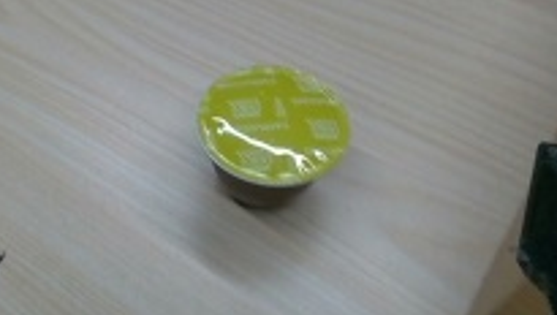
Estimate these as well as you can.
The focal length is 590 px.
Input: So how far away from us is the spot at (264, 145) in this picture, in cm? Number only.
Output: 19.5
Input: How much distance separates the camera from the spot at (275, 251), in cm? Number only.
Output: 21.7
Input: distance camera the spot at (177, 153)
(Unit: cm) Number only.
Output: 23.8
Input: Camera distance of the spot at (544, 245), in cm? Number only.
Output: 9.3
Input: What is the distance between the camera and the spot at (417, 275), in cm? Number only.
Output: 21.9
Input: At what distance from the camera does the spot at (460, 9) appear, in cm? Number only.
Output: 31.8
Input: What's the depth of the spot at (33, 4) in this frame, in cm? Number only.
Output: 28.2
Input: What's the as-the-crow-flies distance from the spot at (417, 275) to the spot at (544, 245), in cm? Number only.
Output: 13.0
